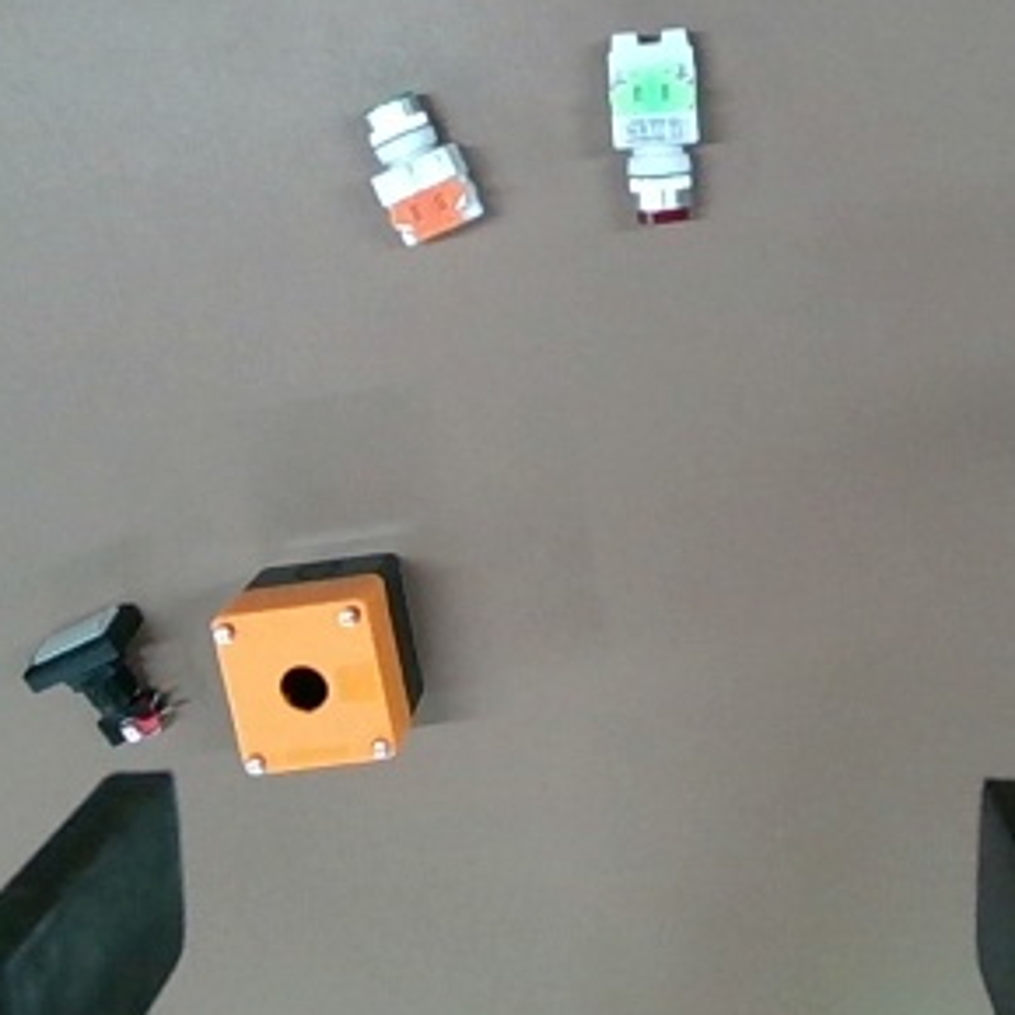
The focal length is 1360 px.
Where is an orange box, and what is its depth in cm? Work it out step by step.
Position in the image: (316, 642)
Edges: (301, 563), (335, 763)
Span in the image = sqrt((335 - 301)**2 + (763 - 563)**2) = 203 px
Physical span ~ 9.4 cm
Depth = focal length * physical span / span in the image = 1360 * 9.4 / 203 = 63.0 cm
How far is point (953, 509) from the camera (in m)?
0.642
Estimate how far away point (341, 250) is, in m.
0.629
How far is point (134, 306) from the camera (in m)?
0.638
